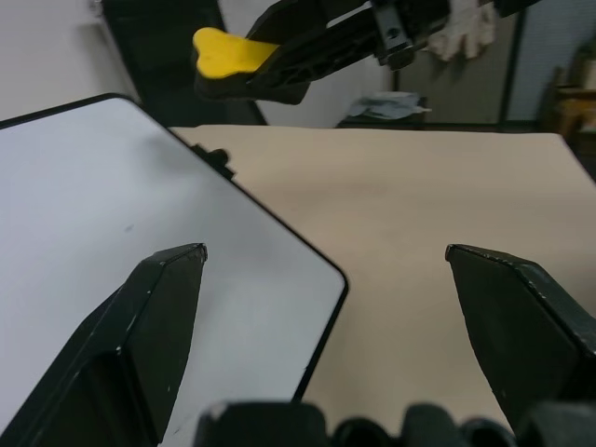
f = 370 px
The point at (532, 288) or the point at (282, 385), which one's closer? the point at (532, 288)
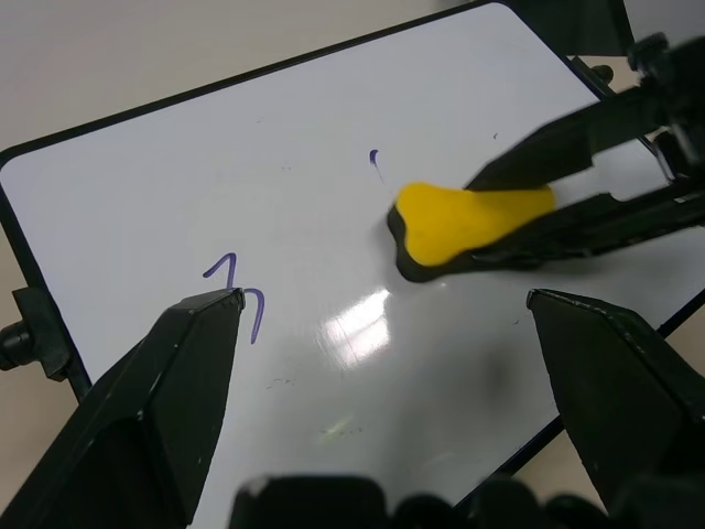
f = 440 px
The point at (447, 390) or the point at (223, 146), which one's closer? the point at (447, 390)
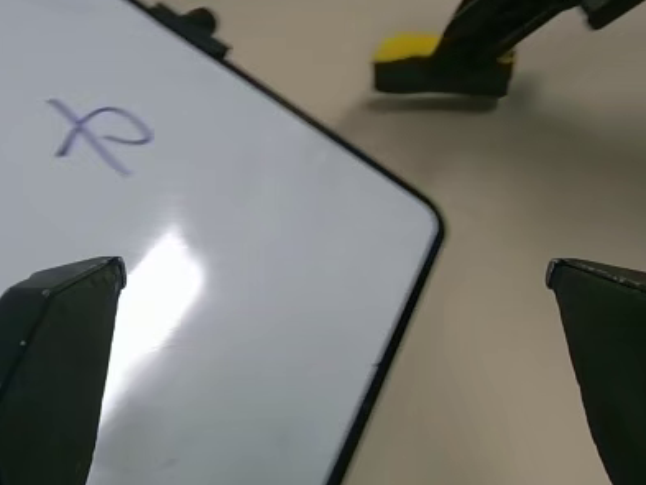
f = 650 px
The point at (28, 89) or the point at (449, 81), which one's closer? the point at (28, 89)
